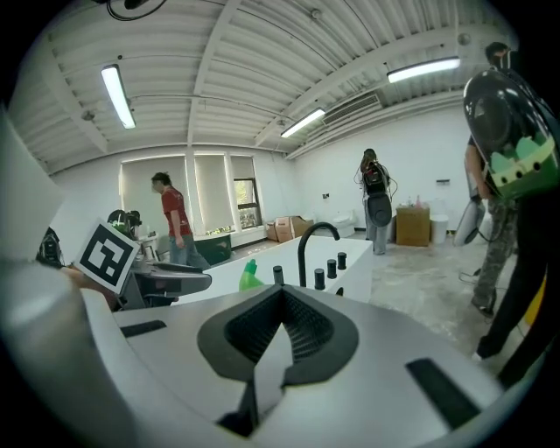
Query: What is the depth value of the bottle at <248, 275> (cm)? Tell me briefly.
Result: The bottle at <248, 275> is at a depth of 31.2 centimetres.
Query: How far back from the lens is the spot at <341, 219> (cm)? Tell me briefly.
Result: The spot at <341, 219> sits 278.4 centimetres from the camera.
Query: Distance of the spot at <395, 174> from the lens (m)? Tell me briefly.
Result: From where the picture was taken, the spot at <395, 174> is about 2.140 metres away.
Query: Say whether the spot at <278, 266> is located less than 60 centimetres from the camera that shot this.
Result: Yes.
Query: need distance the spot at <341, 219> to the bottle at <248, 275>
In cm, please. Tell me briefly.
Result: Between the spot at <341, 219> and the bottle at <248, 275>, the distance is 284.4 centimetres.
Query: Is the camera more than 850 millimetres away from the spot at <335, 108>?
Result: Yes.
